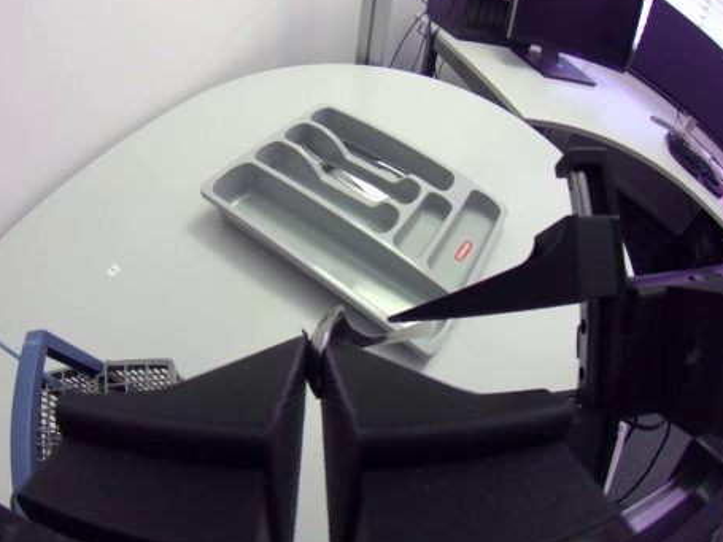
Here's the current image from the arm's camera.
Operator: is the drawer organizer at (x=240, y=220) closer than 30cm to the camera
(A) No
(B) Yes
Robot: (A) No
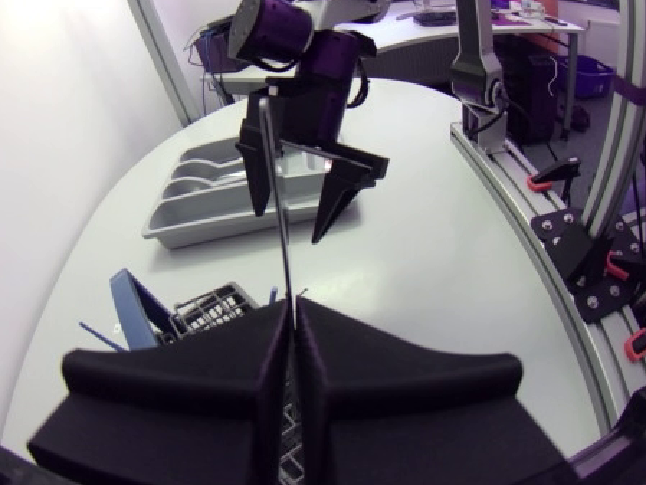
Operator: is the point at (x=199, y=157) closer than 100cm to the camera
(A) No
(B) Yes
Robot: (B) Yes
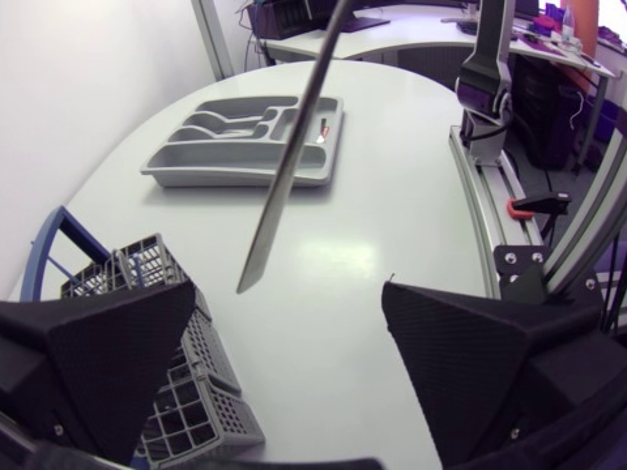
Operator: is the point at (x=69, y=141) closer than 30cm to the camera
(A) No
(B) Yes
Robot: (A) No
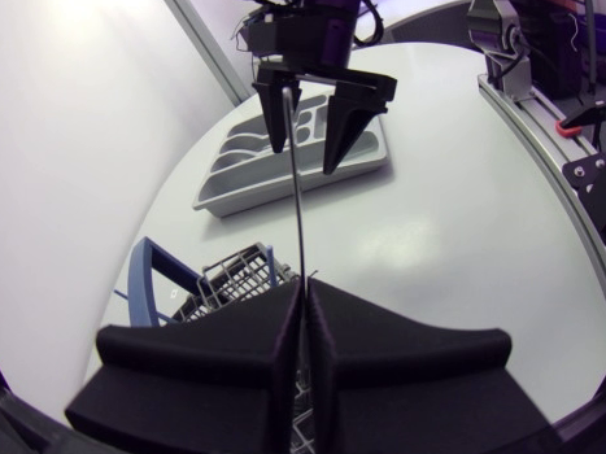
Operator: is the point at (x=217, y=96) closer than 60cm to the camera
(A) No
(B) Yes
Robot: (A) No
